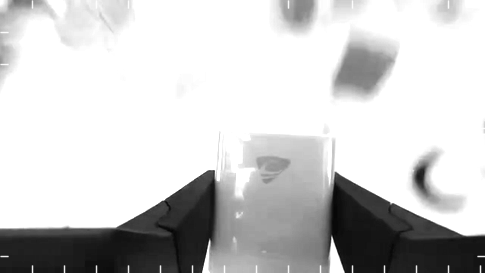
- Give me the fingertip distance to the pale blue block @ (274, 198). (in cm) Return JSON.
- {"answer_cm": 2.1}
